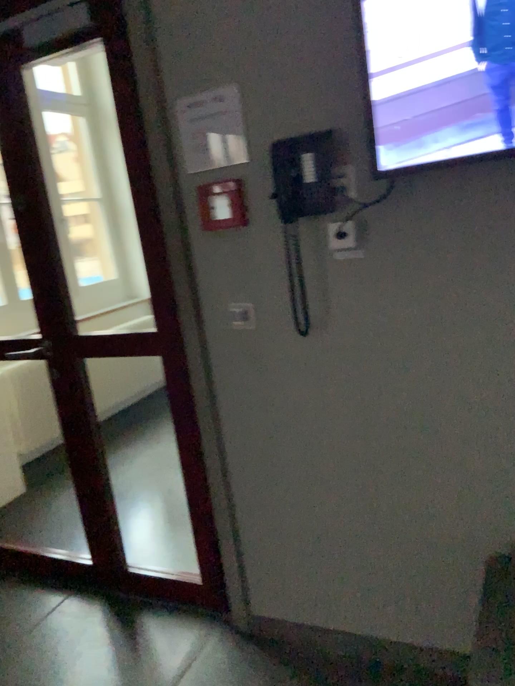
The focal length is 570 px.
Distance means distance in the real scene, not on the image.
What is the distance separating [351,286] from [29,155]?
4.31 ft

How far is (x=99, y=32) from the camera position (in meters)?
1.71

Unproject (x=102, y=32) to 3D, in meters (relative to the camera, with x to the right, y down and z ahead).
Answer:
(-0.46, -0.90, 1.69)

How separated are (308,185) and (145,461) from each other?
2.65m

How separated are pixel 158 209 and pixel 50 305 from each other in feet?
2.13

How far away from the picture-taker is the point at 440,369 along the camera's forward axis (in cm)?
155

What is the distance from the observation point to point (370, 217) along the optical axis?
152cm

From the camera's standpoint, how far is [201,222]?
1756 millimetres

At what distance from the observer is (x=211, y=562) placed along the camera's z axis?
6.93 ft

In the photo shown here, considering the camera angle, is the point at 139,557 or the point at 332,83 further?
the point at 139,557

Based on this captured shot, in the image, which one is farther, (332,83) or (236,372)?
(236,372)

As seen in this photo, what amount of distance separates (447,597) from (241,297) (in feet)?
3.58

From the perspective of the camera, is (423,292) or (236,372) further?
(236,372)

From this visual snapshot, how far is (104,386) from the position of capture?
4.52m

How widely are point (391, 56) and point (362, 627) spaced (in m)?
1.69

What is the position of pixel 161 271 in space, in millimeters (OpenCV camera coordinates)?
(-316, -215, 1898)

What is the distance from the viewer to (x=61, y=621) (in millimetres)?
2240

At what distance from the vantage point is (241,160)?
5.41 feet

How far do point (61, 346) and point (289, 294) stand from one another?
0.99 m

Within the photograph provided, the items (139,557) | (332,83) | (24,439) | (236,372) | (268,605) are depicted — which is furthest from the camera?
(24,439)

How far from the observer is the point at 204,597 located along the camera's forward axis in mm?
2203

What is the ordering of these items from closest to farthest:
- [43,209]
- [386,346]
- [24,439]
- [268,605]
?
[386,346], [268,605], [43,209], [24,439]

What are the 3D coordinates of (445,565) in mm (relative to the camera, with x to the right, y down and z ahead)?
(557, 678, 1688)
